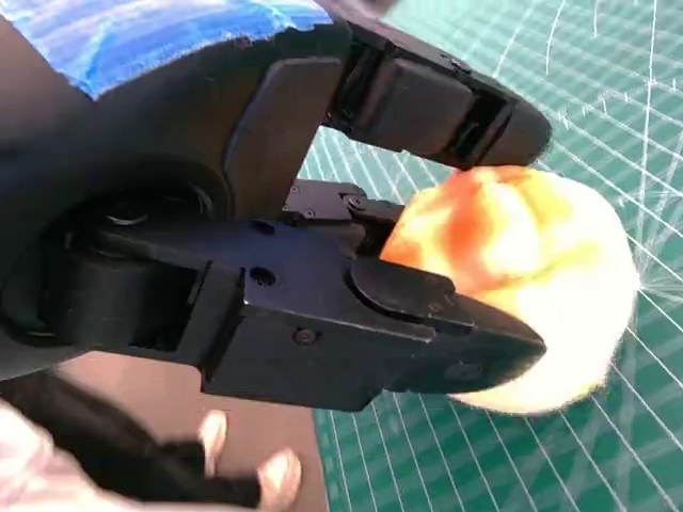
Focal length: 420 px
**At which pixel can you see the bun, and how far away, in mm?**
(512, 276), 89 mm

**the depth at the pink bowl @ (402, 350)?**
I can't answer that: there isn't a pink bowl in the photo.

